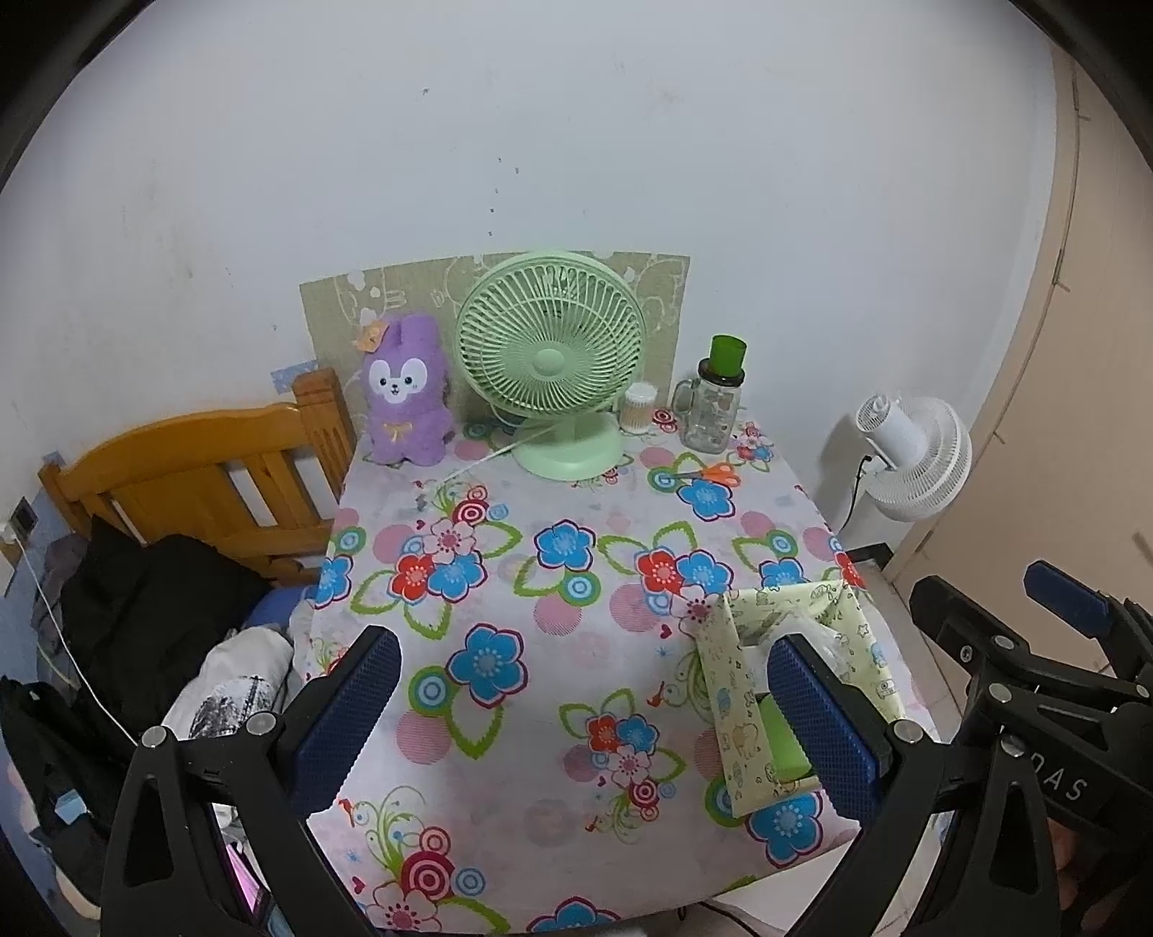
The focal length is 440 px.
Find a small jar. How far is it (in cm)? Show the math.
Position in the image: (638, 401)
Edges: (631, 433), (642, 382)
Size in pixels = √((642 − 631)² + (433 − 382)²) = 52 px
Actual size ≈ 8.8 cm
Depth = focal length × actual size / size in pixels = 440 × 8.8 / 52 = 74.5 cm
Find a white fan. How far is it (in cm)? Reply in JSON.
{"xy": [919, 437], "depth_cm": 71.2}
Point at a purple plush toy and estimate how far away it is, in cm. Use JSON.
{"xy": [406, 369], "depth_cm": 57.5}
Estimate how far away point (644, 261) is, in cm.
59.8
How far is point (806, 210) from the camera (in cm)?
54.9
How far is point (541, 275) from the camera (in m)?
0.404
